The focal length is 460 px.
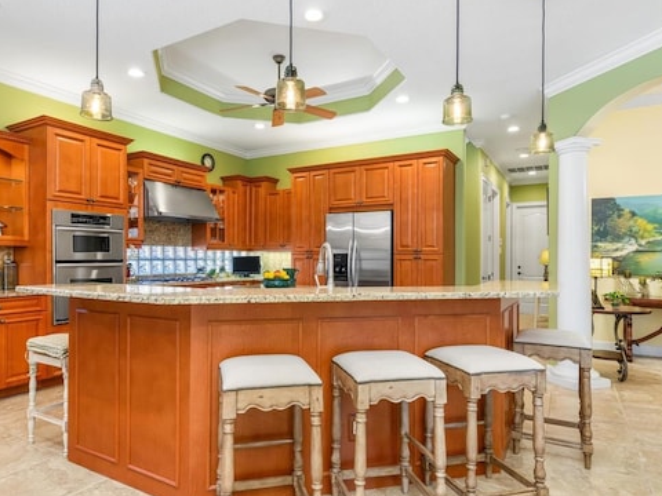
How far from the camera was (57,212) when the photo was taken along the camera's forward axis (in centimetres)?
412

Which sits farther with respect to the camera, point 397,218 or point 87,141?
point 397,218

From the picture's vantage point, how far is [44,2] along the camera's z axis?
3.14 m

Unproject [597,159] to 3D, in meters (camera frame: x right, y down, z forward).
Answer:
(3.34, -1.11, 5.92)

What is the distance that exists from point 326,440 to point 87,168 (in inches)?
142

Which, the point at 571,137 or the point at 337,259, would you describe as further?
the point at 337,259

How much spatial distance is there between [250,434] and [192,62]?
413cm

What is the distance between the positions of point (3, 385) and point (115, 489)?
216 cm

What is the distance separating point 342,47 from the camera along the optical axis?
4595 millimetres

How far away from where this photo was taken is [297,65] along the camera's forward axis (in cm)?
499

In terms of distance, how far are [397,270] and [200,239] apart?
2.83 metres

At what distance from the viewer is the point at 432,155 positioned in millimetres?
5514

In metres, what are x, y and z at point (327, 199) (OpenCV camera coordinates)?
(-0.05, -0.65, 6.09)

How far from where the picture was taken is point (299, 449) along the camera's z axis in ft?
7.50

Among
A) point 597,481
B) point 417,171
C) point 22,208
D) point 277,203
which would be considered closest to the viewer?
point 597,481

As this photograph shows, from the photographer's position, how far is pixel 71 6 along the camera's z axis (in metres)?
3.20

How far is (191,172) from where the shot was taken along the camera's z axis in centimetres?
606

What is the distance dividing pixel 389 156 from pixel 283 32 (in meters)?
2.13

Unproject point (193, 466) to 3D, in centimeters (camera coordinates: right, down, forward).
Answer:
(-66, 105, 214)

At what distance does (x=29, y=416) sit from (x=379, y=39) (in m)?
3.82

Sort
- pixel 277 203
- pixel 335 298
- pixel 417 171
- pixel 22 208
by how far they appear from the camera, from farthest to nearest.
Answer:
pixel 277 203 > pixel 417 171 > pixel 22 208 > pixel 335 298

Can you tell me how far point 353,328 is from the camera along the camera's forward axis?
7.94ft

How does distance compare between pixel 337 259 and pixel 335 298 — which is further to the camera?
pixel 337 259
